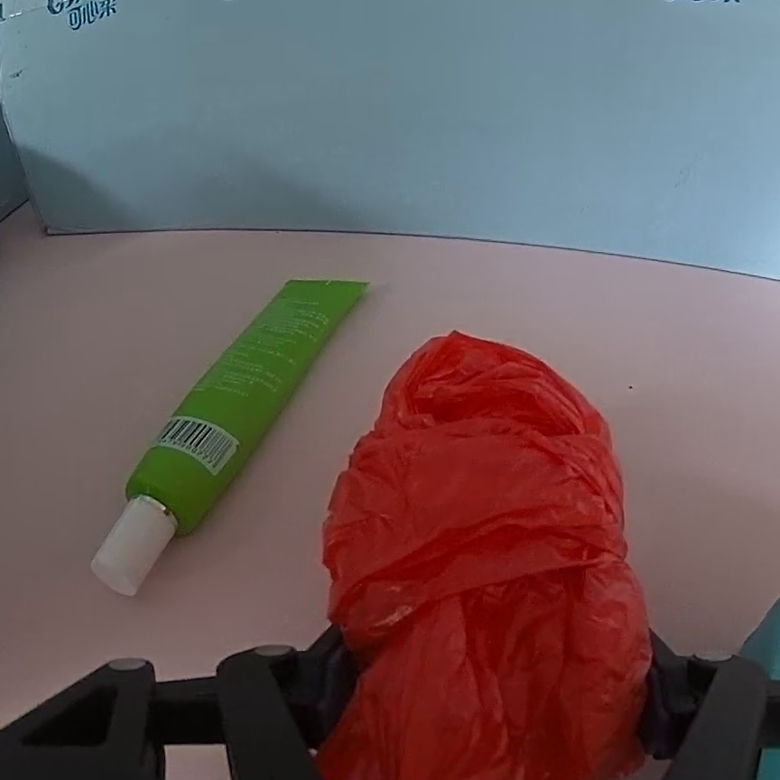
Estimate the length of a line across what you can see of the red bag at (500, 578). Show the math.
Actual size ≈ 5.0 cm
Edges: (332, 574), (637, 582)
Apparent size = √((637 - 332)² + (582 - 574)²) = 305 px
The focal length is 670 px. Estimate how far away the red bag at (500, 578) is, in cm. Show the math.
Distance = focal length · actual size / apparent size = 670 · 5.0 / 305 = 11.0 cm
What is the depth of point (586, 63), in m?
0.221
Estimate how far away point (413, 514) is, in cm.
11.0
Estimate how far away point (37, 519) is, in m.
0.186
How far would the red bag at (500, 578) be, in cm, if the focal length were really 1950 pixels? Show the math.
Distance = focal length · actual size / apparent size = 1950 · 5.0 / 305 = 32.0 cm
